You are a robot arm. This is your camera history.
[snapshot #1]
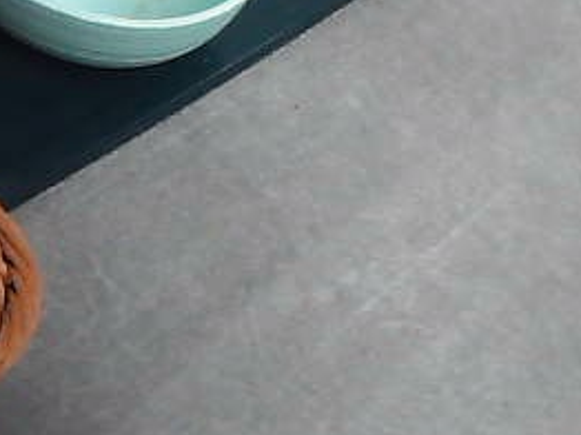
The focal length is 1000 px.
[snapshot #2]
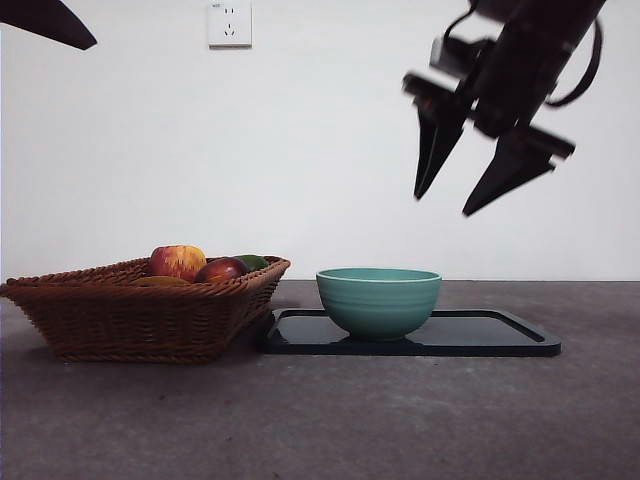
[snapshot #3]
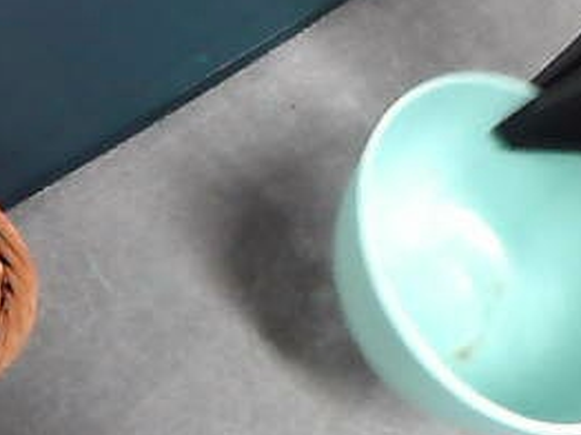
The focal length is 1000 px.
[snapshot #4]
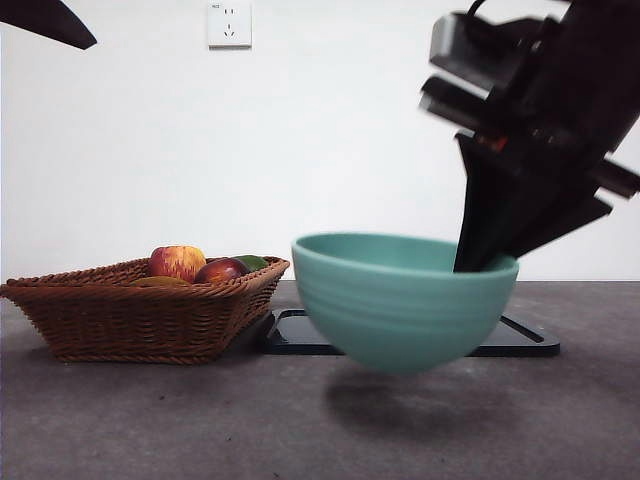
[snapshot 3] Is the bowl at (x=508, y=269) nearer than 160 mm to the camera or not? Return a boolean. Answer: False
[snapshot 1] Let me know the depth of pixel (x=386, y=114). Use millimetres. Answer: 436 mm, roughly.
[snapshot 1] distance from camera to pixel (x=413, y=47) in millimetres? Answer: Pixel (x=413, y=47) sits about 459 mm away.
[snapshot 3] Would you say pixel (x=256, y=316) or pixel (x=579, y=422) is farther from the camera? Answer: Pixel (x=256, y=316), by depth.
